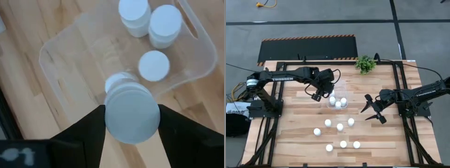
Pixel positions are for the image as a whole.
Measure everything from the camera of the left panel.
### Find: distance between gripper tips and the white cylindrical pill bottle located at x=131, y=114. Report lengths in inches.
Measured from the fingertips, the white cylindrical pill bottle located at x=131, y=114 is 0.6 inches away.

